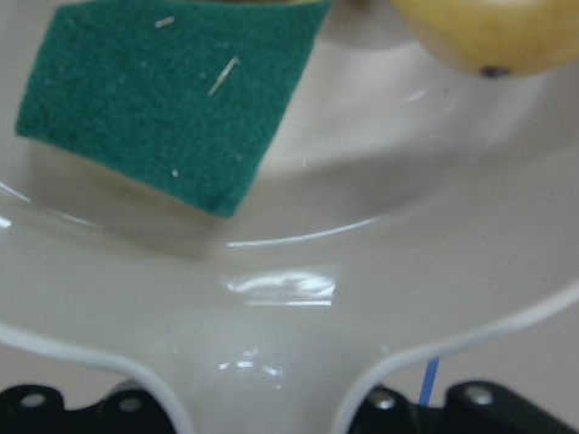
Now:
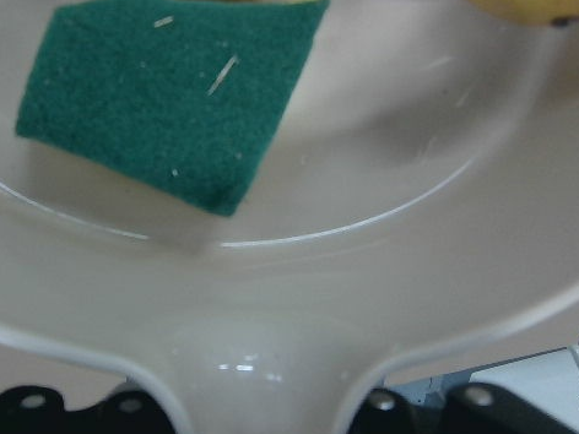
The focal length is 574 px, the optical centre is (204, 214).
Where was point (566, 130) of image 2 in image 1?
out of view
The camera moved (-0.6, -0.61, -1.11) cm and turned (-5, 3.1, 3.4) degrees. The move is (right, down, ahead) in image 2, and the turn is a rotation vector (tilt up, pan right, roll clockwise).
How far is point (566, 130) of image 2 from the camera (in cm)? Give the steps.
Same point in image 1: out of view, so can't triangulate
Estimated depth ≈ 16.6 cm
